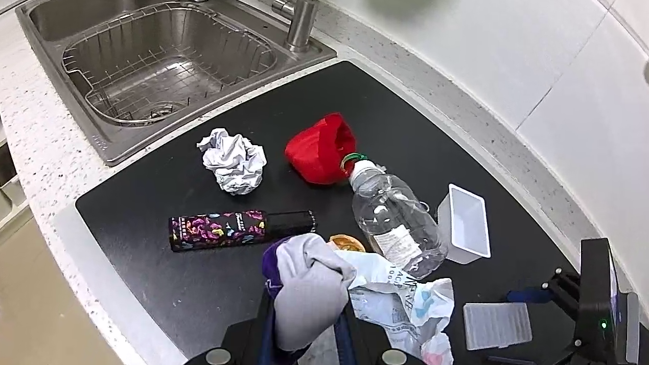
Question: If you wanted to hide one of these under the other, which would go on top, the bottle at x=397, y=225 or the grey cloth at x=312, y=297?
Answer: The bottle.

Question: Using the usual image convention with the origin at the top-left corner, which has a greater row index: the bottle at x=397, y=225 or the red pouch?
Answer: The bottle.

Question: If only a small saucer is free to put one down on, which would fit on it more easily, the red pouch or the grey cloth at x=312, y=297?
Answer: The grey cloth.

